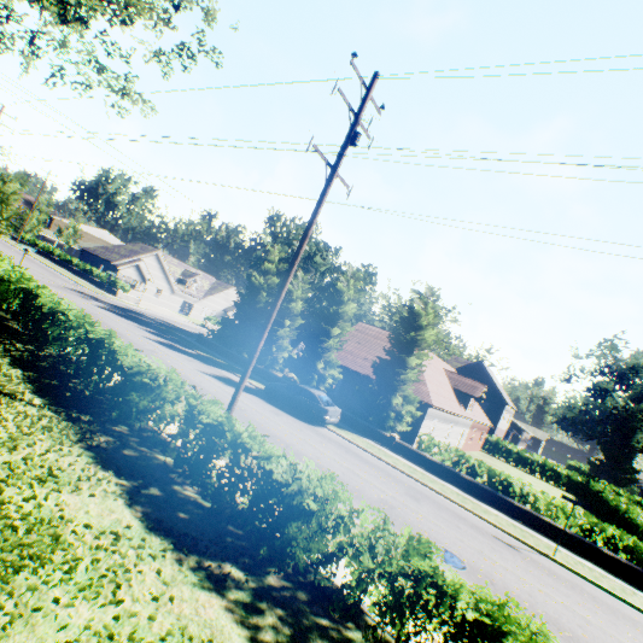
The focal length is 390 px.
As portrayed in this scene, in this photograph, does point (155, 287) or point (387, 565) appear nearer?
point (387, 565)

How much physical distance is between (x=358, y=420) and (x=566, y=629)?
50.9 feet

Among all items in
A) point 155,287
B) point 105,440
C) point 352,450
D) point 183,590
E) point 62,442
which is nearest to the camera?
point 183,590

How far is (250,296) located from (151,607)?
2996cm

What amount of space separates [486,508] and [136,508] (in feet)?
55.5

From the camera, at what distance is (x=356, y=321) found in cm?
4027

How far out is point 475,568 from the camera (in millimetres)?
10867

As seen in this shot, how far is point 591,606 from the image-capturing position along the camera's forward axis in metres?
11.7

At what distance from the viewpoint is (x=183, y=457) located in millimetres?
8839

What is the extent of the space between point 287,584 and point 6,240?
71.0m

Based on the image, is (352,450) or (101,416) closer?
(101,416)

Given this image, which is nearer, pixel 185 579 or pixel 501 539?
pixel 185 579

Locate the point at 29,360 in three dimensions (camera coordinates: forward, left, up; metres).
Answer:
(12.67, 9.46, -1.27)

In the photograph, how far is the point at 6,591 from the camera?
4509 mm

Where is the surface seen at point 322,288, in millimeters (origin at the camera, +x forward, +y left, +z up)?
(35217, -152, 2905)

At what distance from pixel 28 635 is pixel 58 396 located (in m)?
7.75

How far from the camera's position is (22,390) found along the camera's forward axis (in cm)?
1003

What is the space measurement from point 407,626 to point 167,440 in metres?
6.65

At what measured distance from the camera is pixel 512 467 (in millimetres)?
43641

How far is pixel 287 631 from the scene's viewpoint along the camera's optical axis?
568 centimetres

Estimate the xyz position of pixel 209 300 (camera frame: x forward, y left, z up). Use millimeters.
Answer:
(66077, 18972, 3373)

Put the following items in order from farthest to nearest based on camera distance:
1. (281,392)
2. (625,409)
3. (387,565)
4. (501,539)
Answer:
1. (625,409)
2. (281,392)
3. (501,539)
4. (387,565)

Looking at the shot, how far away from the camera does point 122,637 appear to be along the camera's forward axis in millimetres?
4553
